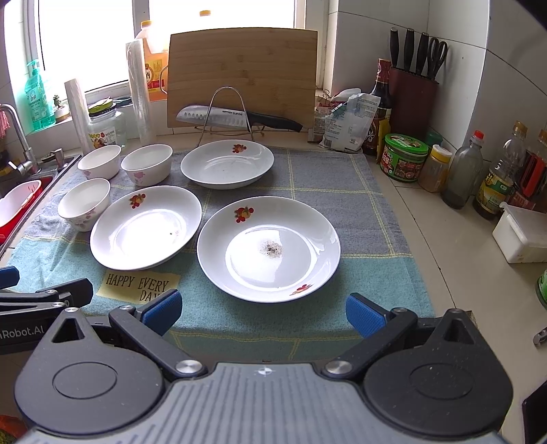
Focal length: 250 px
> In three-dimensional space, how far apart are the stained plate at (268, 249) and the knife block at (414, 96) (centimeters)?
49.8 cm.
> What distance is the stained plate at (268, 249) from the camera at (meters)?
0.344 m.
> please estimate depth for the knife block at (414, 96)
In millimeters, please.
455 mm.
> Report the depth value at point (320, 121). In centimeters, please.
56.5 cm.
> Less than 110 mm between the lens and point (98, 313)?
No.
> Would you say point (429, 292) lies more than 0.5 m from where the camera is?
No.
